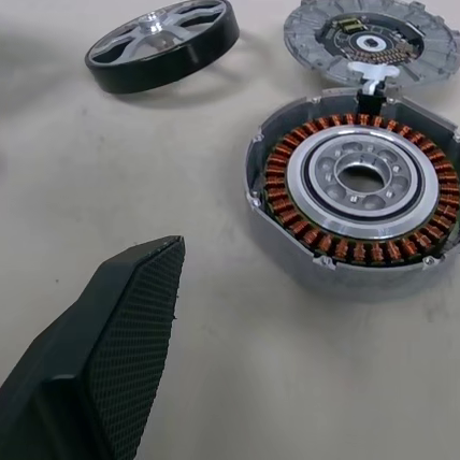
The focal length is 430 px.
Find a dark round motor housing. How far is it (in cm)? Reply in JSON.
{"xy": [188, 52], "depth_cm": 20.1}
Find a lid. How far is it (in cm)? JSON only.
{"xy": [336, 30], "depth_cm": 23.0}
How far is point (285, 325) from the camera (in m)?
0.15
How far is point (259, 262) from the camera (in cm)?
16.9
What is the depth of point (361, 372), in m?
0.14
